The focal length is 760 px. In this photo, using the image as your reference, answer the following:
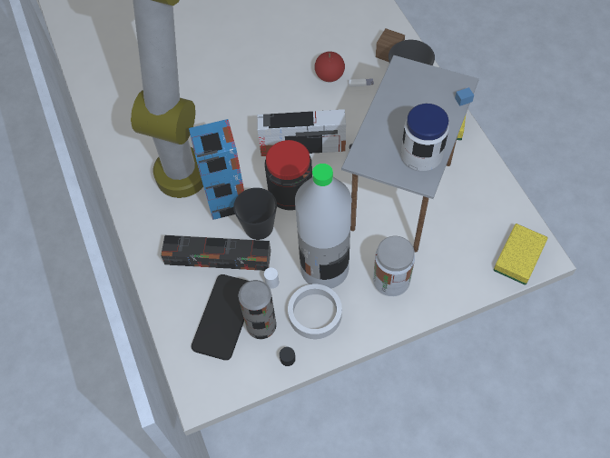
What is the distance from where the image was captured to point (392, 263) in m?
1.247

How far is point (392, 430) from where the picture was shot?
6.980 ft

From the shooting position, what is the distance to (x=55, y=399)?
220.1cm

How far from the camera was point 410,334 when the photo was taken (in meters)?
1.305

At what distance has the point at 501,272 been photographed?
1349 mm

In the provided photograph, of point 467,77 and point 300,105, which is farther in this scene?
point 300,105

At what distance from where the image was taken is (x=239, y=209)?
137.8 centimetres

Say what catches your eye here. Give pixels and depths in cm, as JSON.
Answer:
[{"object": "block", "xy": [464, 96], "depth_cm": 124.4}, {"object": "box", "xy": [218, 165], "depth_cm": 128.8}, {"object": "can", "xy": [258, 309], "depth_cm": 119.6}, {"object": "cylinder", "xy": [271, 277], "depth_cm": 132.7}]

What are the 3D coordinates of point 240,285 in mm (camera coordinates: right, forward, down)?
(-116, 1353, 102)

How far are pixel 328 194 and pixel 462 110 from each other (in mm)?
297

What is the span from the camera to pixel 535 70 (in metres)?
2.751

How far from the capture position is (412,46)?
5.040ft

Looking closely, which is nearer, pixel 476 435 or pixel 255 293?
pixel 255 293

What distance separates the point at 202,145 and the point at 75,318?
1.260 m

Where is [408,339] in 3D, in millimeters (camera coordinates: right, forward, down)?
(178, 1308, 191)

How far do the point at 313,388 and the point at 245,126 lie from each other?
3.116 feet

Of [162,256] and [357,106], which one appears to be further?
[357,106]

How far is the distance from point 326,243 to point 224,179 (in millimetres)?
242
